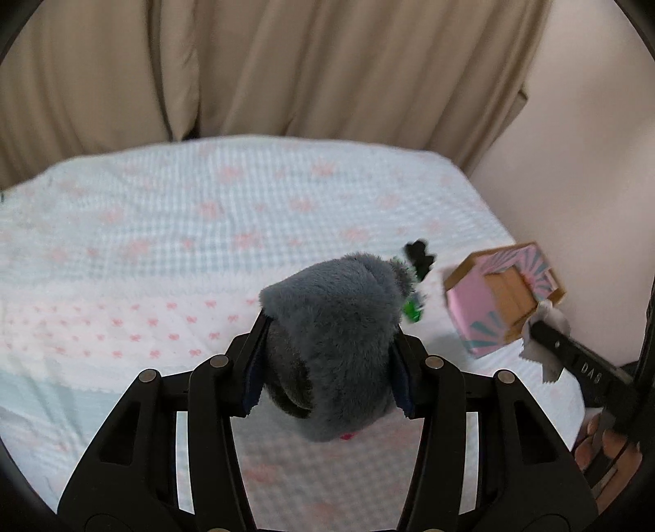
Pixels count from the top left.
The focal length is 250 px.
How far back from the lens is the grey fluffy plush at (334, 327)? A rough figure will do. ~0.09 meters.
Which of these is closer to the viewer: pixel (457, 286) or pixel (502, 231)? Pixel (457, 286).
Determine the additional camera distance of the open pink cardboard box at (504, 299) over pixel (342, 291). A rough figure will do. ~0.35 meters.
Pixel (195, 68) is further than pixel (138, 326) by how much? A rough figure will do. ~0.09 meters.
Could you estimate how far pixel (285, 242) is from the camera? A rough figure will do. ~0.41 meters.
Report the depth value at pixel (221, 54). A rough figure will do. ~0.40 meters.
How far is the grey fluffy plush at (334, 327) from the open pink cardboard box at (504, 299)? A rough figure will do. ~0.53 meters.
